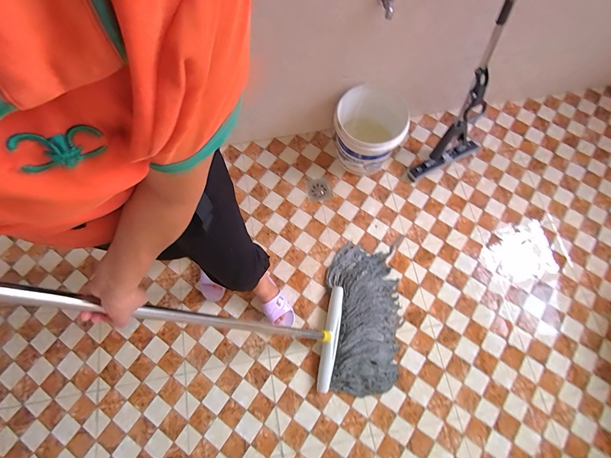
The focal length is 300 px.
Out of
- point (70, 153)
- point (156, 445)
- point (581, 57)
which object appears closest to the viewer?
point (70, 153)

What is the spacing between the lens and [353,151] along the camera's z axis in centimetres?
111.5

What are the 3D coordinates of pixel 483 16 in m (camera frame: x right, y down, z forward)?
(0.478, -0.569, 0.810)

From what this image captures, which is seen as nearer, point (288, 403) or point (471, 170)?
point (288, 403)

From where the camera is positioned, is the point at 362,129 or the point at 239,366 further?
the point at 362,129

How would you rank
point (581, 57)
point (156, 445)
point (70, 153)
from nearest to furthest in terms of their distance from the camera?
point (70, 153) → point (156, 445) → point (581, 57)

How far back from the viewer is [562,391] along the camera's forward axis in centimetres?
102.4

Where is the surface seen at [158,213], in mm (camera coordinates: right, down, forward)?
(-166, -17, 341)

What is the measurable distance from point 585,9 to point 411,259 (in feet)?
3.053

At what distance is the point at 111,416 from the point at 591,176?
204.7cm

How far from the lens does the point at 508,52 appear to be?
1180 millimetres

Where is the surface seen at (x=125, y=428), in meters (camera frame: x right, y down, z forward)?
(-0.591, 0.658, 0.994)

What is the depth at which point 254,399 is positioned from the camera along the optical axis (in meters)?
1.026

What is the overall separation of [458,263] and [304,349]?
0.673m

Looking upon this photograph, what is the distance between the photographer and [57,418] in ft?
3.342

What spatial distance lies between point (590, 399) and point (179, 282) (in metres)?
1.494

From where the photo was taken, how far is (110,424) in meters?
1.000

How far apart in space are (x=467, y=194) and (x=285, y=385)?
1035 mm

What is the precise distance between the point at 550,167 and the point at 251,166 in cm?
126.7

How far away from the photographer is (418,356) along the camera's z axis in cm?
107.1

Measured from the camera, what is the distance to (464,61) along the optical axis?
1067 mm

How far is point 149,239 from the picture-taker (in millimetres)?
372

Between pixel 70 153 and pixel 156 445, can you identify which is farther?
pixel 156 445
